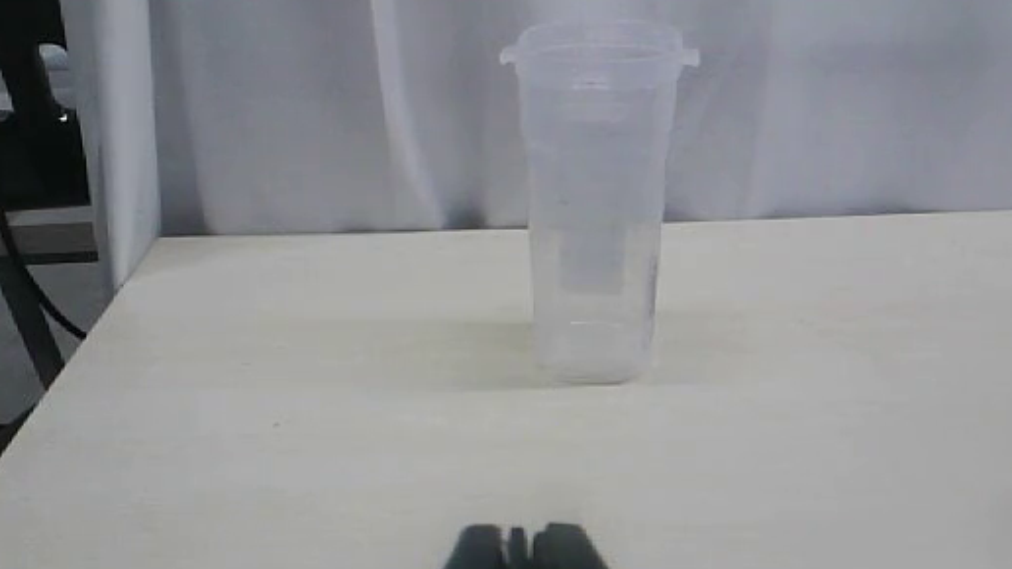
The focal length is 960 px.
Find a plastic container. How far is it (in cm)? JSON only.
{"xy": [599, 83], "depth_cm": 42.0}
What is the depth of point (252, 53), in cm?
61.1
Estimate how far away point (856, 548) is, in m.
0.40
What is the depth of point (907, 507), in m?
0.42
